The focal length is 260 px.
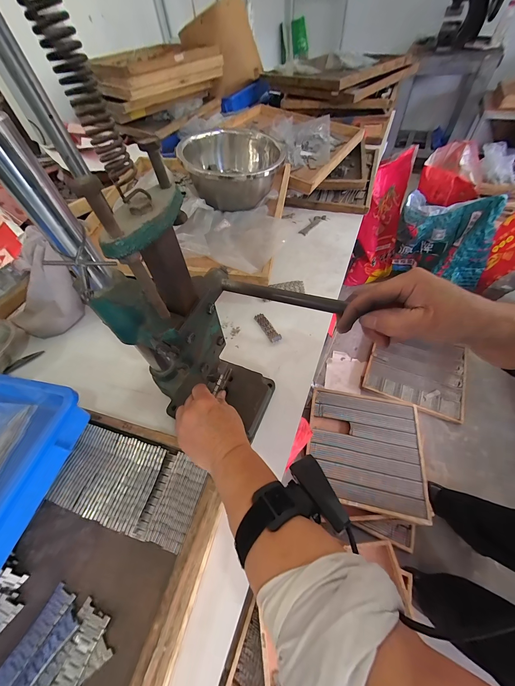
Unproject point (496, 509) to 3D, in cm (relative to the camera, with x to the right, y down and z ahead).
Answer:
(71.5, 49.8, 76.5)

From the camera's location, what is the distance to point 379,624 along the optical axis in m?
0.153

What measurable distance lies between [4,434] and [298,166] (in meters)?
0.849

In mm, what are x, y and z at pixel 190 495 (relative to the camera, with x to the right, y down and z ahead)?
(-78, 178, 298)

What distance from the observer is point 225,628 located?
0.937 feet

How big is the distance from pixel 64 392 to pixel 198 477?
194 millimetres

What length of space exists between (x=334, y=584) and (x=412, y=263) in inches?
58.16

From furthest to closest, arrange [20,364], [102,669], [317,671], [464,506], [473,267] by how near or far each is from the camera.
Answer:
[473,267], [464,506], [20,364], [102,669], [317,671]

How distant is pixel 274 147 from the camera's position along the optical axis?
0.554 meters

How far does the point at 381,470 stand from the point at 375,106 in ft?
4.404

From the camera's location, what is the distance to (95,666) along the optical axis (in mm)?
238

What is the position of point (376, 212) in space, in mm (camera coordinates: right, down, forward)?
(609, -667, 1305)

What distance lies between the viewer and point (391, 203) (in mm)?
1367

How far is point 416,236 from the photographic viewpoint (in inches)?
45.51

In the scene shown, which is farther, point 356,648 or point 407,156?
point 407,156

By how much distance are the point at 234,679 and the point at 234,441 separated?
815mm

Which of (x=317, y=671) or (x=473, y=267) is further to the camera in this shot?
(x=473, y=267)

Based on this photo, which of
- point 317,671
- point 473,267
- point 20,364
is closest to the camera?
point 317,671

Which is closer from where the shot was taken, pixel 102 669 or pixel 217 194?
pixel 102 669

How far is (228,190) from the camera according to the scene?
494 millimetres

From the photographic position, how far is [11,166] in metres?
0.174

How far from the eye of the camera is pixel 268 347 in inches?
18.54

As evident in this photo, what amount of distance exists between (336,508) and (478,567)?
3.481 ft
